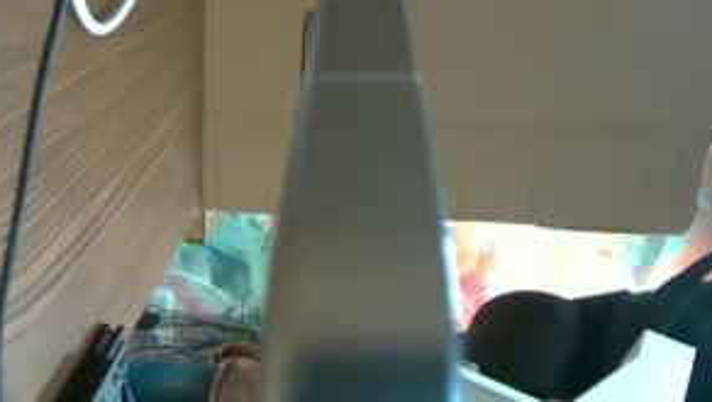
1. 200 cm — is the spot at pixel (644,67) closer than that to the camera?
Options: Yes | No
Yes
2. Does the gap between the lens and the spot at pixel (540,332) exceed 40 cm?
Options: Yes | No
No
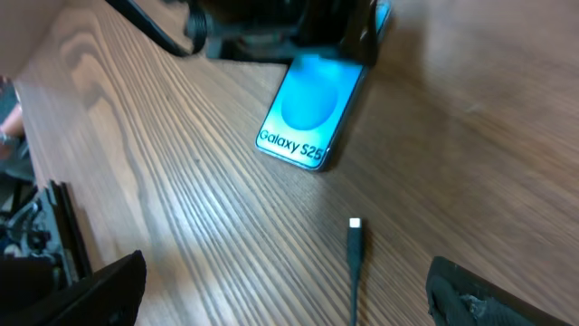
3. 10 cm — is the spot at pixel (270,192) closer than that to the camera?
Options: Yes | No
No
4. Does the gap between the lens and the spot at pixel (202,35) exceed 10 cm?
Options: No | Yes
Yes
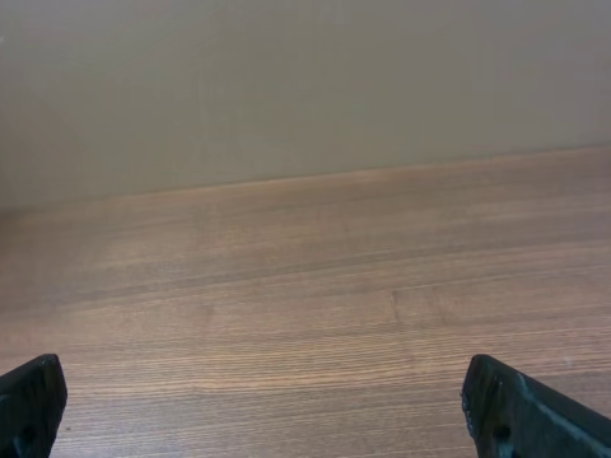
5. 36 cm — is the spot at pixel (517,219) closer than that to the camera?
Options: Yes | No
No
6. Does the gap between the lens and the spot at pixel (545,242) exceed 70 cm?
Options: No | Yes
No
